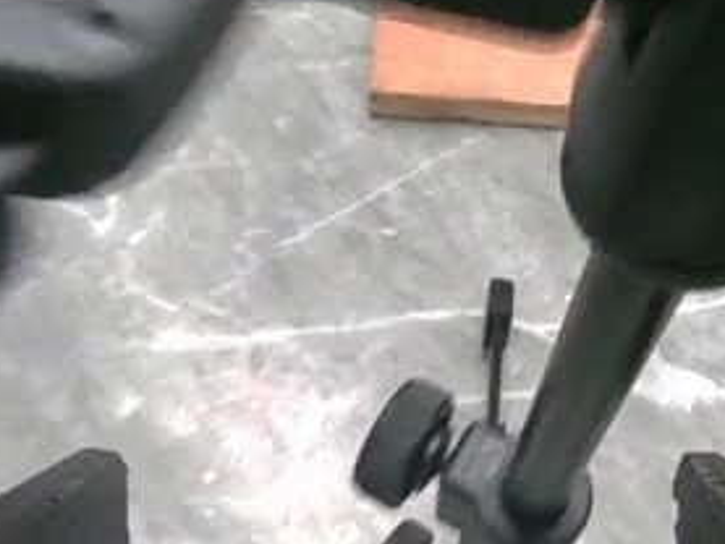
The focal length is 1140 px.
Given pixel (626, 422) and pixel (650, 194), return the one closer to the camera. Pixel (650, 194)
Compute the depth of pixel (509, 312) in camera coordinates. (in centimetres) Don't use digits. Thirty-six centimetres
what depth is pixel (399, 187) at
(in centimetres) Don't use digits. Thirty-eight centimetres
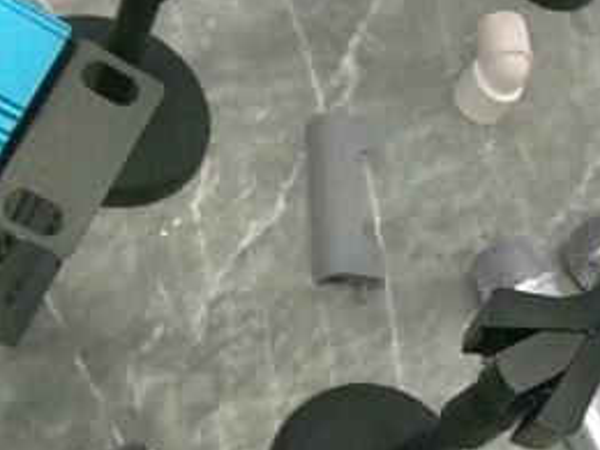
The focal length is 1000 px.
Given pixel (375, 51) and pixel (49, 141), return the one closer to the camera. Pixel (49, 141)
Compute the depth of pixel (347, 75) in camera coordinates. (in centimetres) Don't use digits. Sixty-four centimetres
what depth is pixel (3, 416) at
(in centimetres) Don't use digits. Forty-eight centimetres
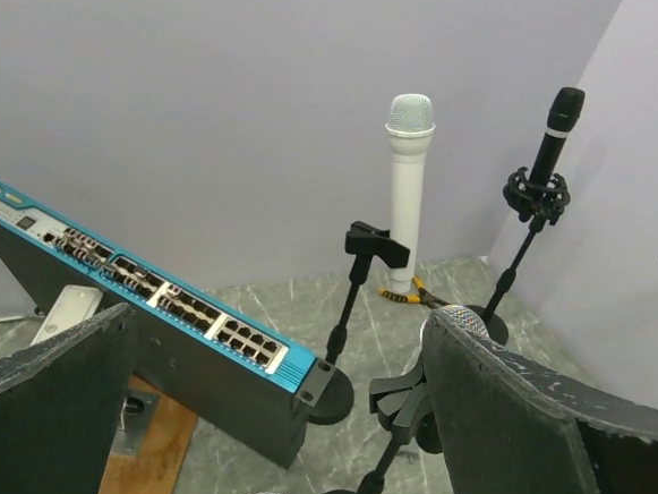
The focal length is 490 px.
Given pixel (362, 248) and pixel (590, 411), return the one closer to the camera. Pixel (590, 411)
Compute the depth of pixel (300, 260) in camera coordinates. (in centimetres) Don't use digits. Ninety-six centimetres
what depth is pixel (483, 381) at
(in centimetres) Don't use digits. Ten centimetres
